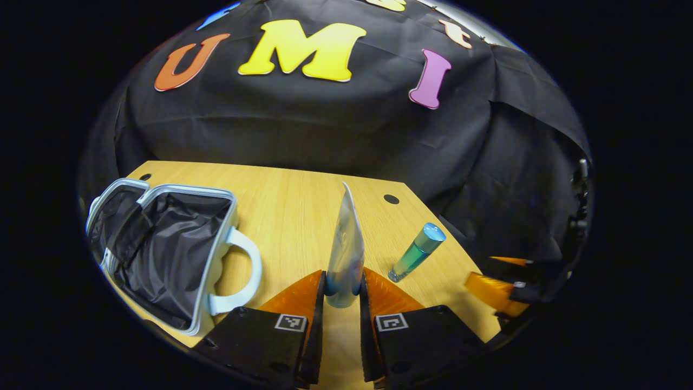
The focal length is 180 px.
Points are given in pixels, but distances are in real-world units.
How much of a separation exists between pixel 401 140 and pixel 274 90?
452mm

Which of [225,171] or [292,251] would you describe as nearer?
[292,251]

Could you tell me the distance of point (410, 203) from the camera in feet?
1.744

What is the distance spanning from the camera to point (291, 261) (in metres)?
0.256

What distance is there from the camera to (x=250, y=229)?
287mm

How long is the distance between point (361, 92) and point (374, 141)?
0.622 feet

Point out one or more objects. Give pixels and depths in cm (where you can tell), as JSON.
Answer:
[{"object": "pale blue hard-shell suitcase", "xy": [217, 254], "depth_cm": 17.4}, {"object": "flat pale squeeze tube", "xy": [346, 243]}]

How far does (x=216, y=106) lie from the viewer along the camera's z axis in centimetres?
33.8

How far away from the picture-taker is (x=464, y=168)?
609 millimetres

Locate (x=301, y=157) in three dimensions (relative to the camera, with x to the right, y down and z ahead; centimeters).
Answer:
(-14.2, -14.2, 52.2)

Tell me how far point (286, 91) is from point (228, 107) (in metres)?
0.187

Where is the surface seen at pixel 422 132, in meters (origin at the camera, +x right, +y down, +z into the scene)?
(0.277, -0.265, 0.536)

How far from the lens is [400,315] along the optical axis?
0.207 ft

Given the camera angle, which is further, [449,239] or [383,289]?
[449,239]

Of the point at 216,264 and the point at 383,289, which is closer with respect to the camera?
the point at 383,289

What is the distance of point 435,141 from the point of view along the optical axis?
56.6 centimetres

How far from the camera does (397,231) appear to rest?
1.294 feet

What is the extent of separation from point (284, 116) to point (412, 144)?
0.443 m
